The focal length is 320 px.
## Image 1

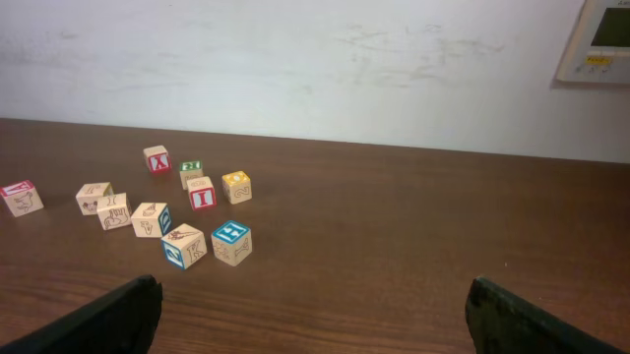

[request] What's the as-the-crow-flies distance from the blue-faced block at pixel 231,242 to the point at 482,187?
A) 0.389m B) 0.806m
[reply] A) 0.389m
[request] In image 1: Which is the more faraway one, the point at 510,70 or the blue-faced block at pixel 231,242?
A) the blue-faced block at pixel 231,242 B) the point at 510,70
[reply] B) the point at 510,70
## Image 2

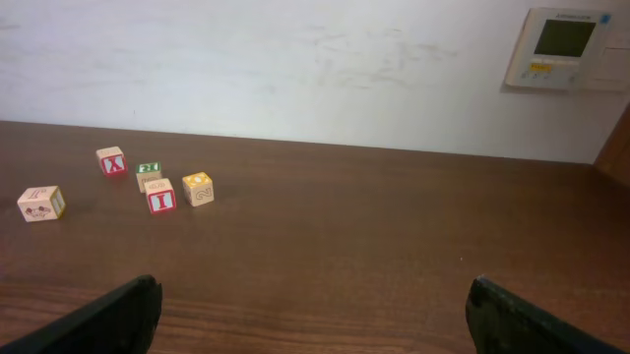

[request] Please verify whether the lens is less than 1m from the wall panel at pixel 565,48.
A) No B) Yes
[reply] B) Yes
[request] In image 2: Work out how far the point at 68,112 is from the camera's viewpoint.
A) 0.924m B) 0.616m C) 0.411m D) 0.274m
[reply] B) 0.616m
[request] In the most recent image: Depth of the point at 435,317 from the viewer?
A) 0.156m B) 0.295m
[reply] B) 0.295m
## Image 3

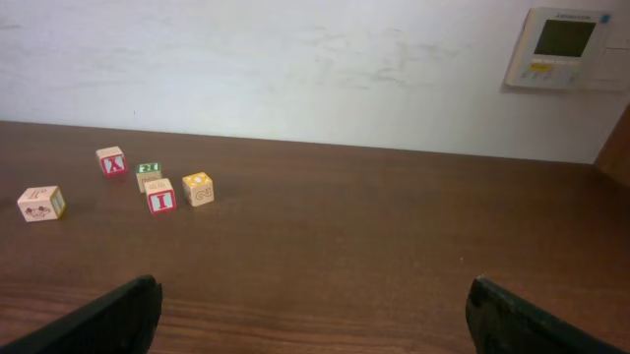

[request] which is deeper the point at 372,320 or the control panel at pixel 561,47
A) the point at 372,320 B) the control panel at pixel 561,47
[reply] B) the control panel at pixel 561,47
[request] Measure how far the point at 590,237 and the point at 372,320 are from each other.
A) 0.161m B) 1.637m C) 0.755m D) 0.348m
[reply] D) 0.348m
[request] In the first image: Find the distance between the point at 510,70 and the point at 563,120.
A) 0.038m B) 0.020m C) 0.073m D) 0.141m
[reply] D) 0.141m
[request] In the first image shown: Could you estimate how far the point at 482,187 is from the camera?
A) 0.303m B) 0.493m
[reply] B) 0.493m
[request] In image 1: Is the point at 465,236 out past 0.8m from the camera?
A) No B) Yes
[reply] A) No
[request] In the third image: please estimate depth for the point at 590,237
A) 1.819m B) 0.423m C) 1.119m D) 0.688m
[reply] B) 0.423m
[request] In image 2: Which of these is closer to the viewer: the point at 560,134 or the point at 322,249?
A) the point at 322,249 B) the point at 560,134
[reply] A) the point at 322,249
